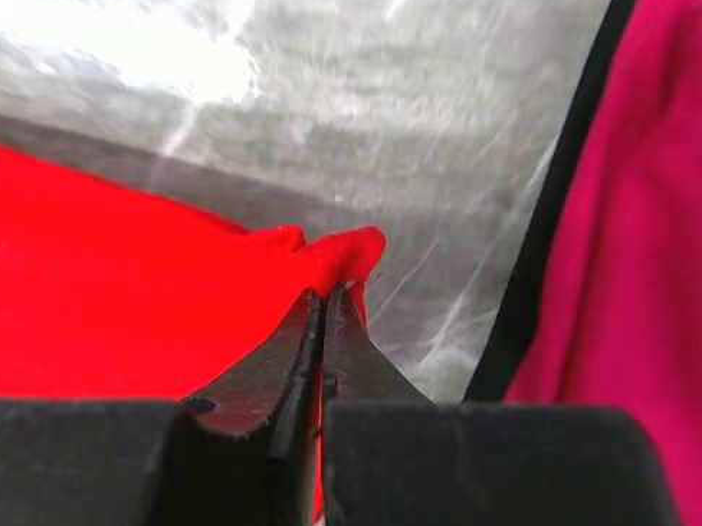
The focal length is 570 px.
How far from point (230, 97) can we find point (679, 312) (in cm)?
15.1

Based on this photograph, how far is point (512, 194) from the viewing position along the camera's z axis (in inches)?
7.60

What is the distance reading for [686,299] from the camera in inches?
5.98

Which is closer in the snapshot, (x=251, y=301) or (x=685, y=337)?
(x=685, y=337)

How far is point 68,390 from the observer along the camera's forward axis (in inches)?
8.70

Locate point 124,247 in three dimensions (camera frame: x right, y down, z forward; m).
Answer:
(-0.080, -0.005, 0.198)

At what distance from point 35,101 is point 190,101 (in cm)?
5.5

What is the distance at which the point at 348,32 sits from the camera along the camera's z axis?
180 mm

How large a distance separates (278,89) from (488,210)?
0.271 ft

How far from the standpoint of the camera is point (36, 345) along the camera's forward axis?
0.214m

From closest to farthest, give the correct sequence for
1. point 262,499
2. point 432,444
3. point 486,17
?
point 432,444 → point 262,499 → point 486,17

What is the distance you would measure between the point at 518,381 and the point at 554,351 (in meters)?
0.020

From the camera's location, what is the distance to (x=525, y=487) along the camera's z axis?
3.2 cm

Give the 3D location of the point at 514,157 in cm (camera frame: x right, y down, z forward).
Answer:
(5.5, -3.6, 18.9)

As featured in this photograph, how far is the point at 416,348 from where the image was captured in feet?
0.693

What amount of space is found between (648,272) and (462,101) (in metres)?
0.078

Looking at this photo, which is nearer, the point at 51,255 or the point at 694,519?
the point at 694,519

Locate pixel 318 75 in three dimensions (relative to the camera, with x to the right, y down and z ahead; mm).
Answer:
(-11, -62, 185)

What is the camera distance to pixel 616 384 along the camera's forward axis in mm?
161

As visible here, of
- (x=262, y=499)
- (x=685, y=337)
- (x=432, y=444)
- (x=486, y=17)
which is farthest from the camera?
(x=486, y=17)

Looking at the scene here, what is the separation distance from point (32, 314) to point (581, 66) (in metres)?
0.212

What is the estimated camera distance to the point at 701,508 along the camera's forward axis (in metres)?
0.176

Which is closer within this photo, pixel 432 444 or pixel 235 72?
pixel 432 444
